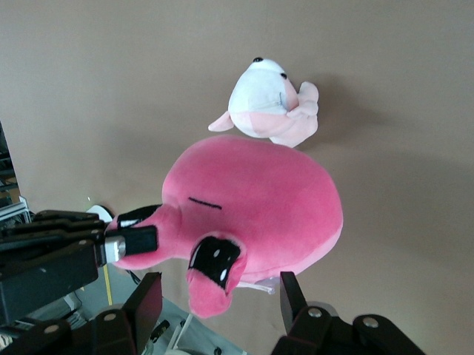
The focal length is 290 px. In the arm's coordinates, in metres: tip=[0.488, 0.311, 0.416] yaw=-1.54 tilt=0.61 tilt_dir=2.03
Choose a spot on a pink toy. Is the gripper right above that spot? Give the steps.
Pink toy: at (267, 109)
Going straight down, the gripper lands at: (262, 239)
Gap right in the image ≈ -0.098 m
Gap up in the image ≈ 0.065 m
Image right, in the arm's axes = (cos(yaw), sin(yaw)) = (cos(-1.54), sin(-1.54)) = (0.031, -1.000)
Image up, in the arm's axes = (-sin(yaw), cos(yaw)) = (1.000, 0.031)
Move = gap right × image right + gap up × image up = -0.098 × (0.031, -1.000) + 0.065 × (1.000, 0.031) = (0.062, 0.100) m
Target = tip + move = (0.488, 0.311) + (0.062, 0.100) = (0.550, 0.411) m
Distance to move = √(0.062² + 0.100²) = 0.118 m
Lined up (within 0.02 m)? 0.118 ≥ 0.02, so no
